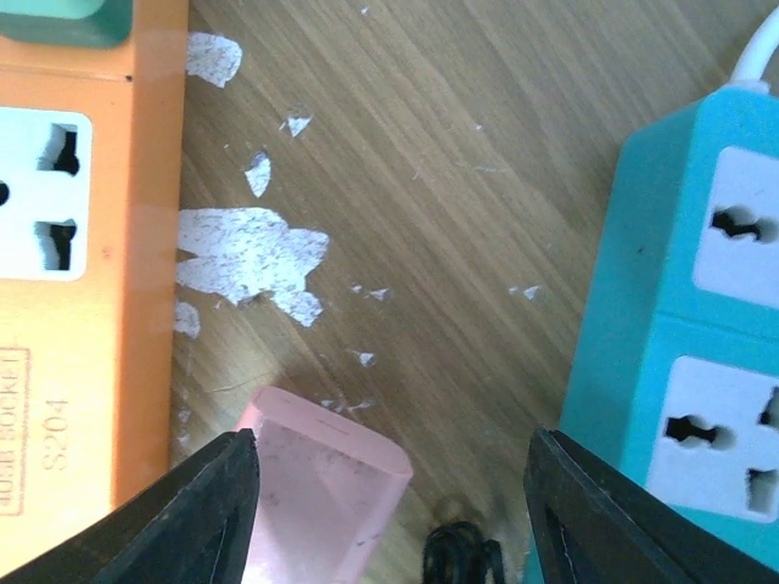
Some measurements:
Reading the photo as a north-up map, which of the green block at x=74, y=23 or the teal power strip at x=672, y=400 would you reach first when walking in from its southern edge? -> the teal power strip
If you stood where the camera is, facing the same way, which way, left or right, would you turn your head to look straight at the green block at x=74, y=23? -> left
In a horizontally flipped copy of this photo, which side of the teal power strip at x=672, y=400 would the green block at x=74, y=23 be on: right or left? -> right
